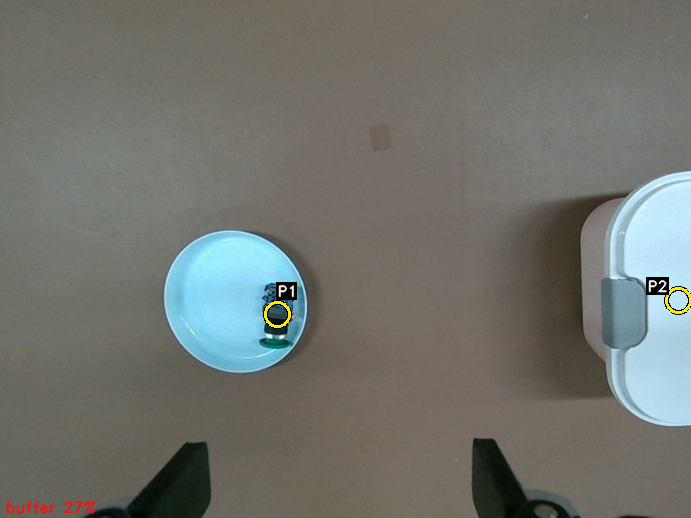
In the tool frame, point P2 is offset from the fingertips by 283 millimetres right, 25 millimetres up and 231 millimetres forward.
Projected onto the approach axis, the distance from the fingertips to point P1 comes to 383 millimetres.
